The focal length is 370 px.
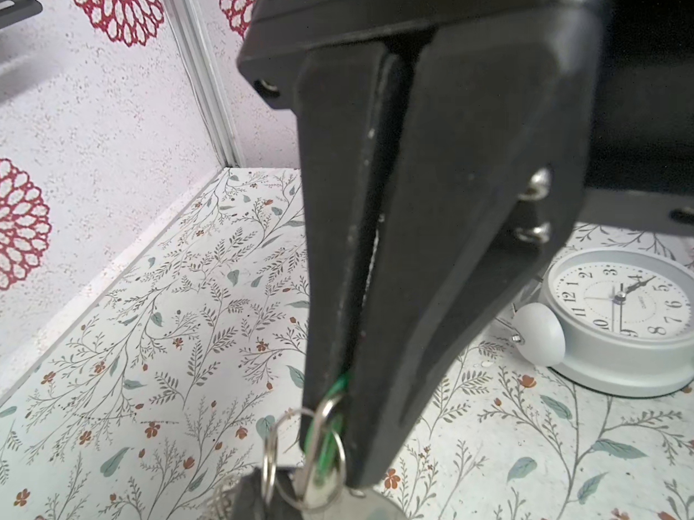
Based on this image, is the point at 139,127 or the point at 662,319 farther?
the point at 139,127

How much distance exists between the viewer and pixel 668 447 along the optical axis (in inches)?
12.43

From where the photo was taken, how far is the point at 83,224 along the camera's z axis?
514 mm

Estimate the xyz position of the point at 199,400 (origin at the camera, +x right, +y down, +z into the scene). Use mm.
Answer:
(-156, 140, 365)

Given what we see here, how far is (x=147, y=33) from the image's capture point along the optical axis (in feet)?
1.938

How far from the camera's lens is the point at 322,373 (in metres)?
0.076

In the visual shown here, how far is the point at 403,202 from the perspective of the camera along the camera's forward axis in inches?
2.64

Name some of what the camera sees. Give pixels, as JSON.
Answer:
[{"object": "keyring", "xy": [315, 485]}, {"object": "small ring", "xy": [269, 447]}]

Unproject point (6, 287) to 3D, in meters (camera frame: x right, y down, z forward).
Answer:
(-0.459, 0.034, 0.418)

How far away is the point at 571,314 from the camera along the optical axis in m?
0.333

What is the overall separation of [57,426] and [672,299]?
588 millimetres

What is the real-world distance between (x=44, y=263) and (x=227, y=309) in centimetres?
28.9

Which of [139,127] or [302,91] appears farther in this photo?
[139,127]

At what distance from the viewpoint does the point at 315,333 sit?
3.01 inches

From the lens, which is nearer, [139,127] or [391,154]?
[391,154]

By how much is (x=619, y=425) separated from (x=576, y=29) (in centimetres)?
35.2

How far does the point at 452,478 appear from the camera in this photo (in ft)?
0.993

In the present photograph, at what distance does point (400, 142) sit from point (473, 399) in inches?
12.81
